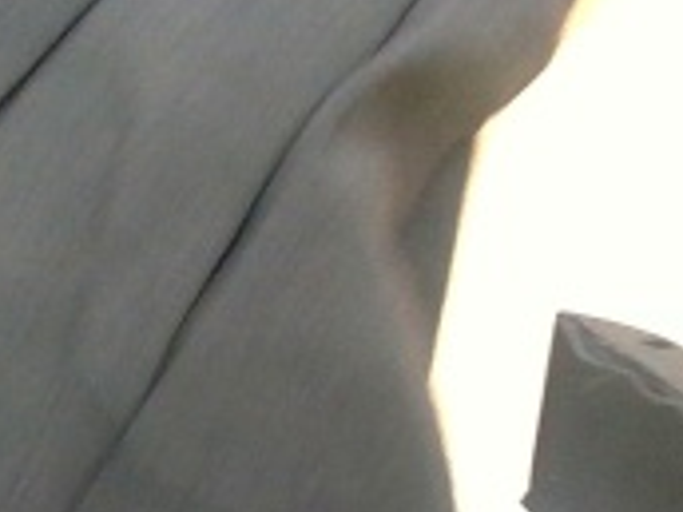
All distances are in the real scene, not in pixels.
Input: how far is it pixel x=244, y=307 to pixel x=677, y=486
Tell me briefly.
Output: Around 9 centimetres, point to point.
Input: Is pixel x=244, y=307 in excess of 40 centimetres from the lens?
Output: no
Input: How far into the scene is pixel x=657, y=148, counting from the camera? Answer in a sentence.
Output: I'd estimate 21 centimetres.
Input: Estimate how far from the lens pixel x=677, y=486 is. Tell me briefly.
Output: 8 centimetres or so.
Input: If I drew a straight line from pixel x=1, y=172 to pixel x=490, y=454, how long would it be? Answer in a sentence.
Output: They're about 11 centimetres apart.
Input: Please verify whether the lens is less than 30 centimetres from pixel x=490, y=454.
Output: yes
